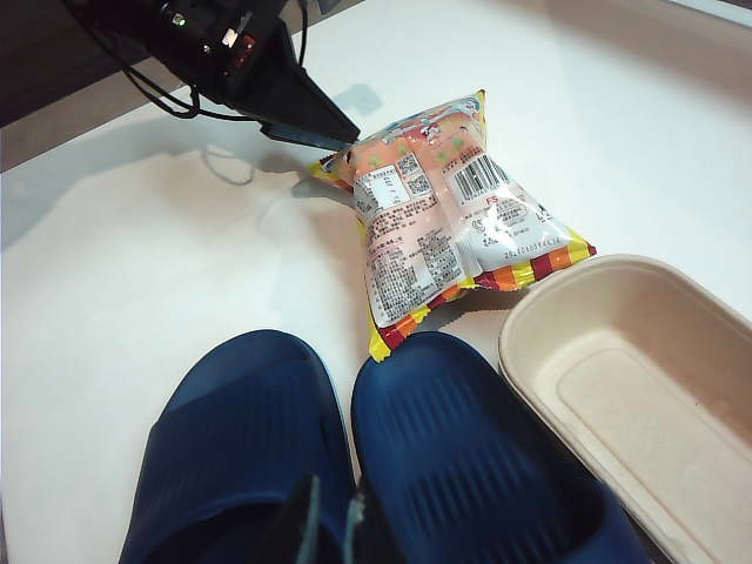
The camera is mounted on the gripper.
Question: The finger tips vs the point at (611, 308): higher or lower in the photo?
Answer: lower

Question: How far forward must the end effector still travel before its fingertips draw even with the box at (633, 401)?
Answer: 156 millimeters

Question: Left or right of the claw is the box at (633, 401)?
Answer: right

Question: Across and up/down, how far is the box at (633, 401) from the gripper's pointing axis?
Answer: right: 143 millimeters and down: 128 millimeters

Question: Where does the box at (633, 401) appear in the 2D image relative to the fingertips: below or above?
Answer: above

